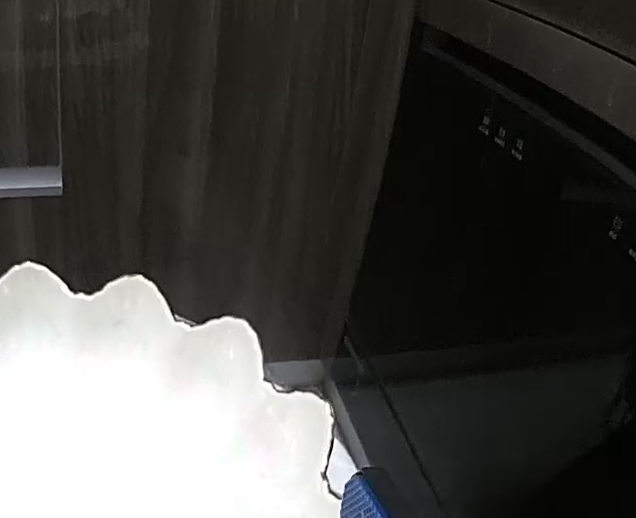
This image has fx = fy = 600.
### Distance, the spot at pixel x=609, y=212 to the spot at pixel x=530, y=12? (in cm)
19 cm

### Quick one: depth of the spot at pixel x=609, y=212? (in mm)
423 mm

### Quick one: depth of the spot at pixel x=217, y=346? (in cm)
29 cm

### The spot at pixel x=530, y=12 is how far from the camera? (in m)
0.48 m

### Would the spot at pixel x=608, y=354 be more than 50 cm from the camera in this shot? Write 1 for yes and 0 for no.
0

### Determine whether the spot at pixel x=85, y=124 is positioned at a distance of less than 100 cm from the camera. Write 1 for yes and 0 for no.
1

